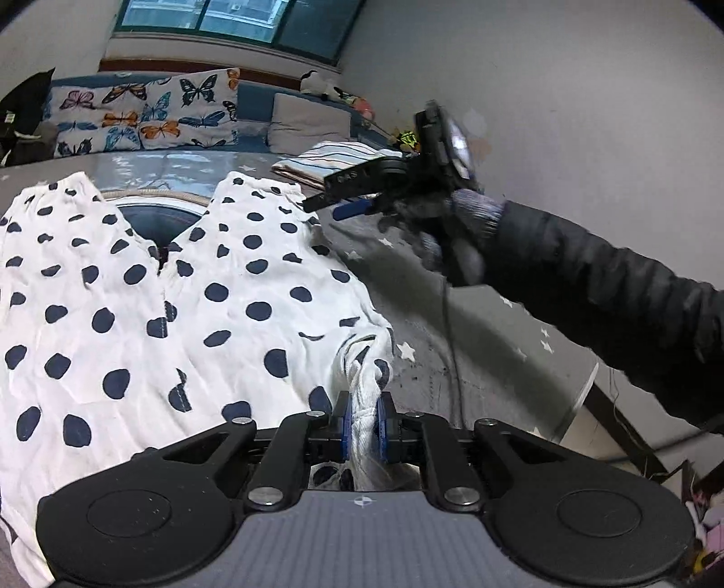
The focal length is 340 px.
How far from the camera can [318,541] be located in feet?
0.161

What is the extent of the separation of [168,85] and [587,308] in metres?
1.986

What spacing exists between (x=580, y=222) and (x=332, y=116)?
1669 millimetres

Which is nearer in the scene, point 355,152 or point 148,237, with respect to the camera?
point 148,237

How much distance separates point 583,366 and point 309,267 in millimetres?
417

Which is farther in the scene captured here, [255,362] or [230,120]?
[230,120]

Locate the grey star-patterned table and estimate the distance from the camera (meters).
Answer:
[457, 324], 0.370 meters

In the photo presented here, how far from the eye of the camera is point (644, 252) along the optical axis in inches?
47.83

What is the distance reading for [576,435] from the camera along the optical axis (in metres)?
1.348

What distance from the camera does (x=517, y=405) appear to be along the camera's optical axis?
0.993 ft

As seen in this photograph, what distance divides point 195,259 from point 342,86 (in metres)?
3.007

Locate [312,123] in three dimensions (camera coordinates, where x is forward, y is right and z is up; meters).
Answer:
(1.903, -0.336, 1.251)

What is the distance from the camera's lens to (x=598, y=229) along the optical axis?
1.392m

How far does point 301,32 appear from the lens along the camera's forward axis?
2087mm

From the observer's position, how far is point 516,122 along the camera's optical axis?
1584mm

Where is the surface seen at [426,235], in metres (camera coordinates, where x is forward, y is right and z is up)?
(0.320, 0.060, 0.080)

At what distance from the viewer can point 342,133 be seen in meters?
2.055

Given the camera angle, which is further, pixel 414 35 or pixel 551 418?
pixel 414 35
